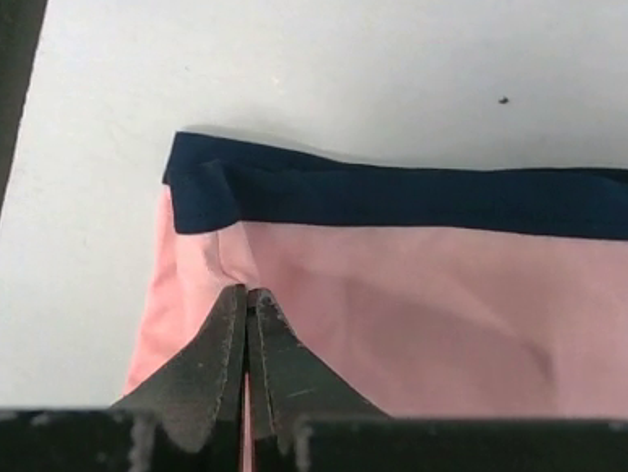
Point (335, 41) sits 17.6 cm from the camera.
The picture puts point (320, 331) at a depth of 18.4 cm.
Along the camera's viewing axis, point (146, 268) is 19.4 cm out.
